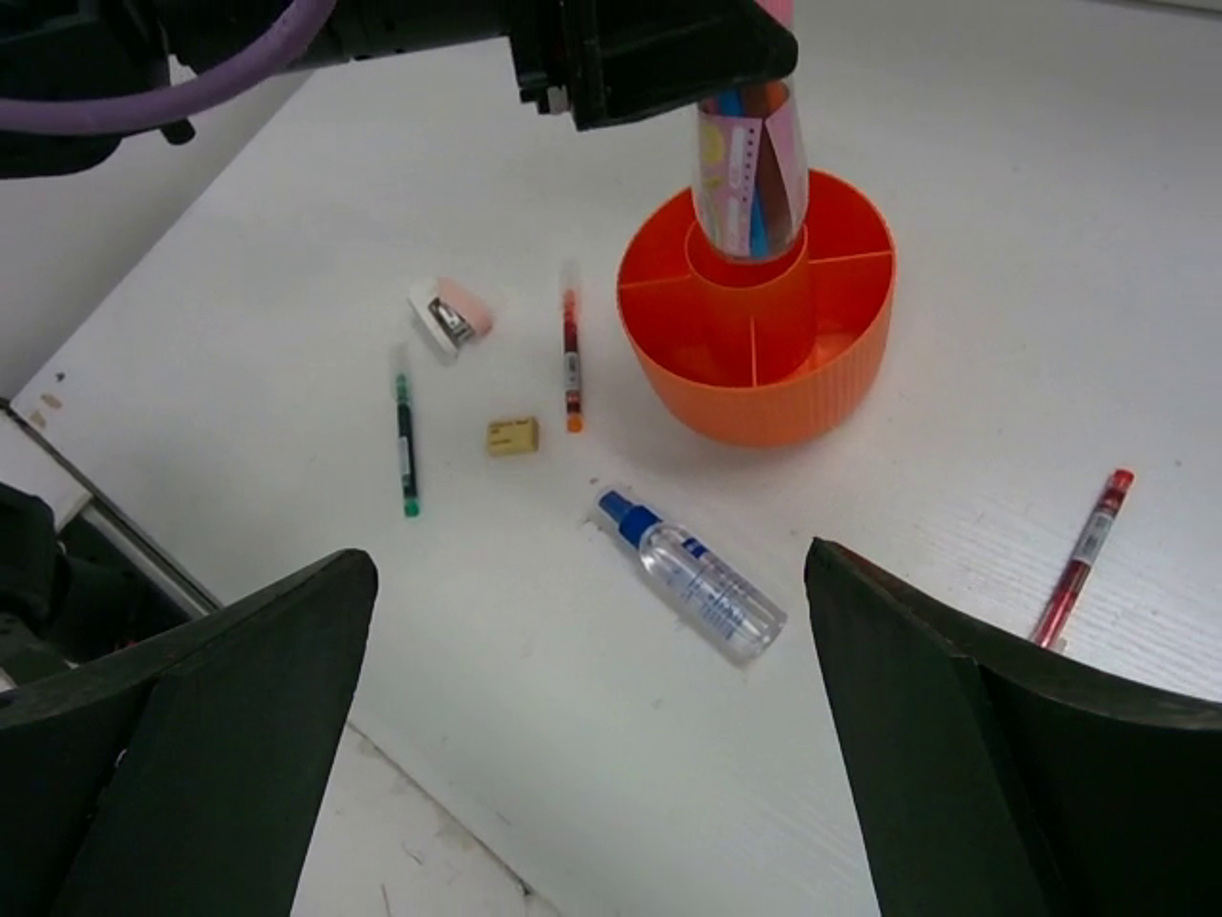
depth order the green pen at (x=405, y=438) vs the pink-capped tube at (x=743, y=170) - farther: The green pen
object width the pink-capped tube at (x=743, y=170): 5 centimetres
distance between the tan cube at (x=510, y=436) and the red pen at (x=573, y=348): 8 centimetres
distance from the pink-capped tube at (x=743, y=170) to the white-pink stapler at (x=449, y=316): 30 centimetres
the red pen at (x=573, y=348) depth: 52 centimetres
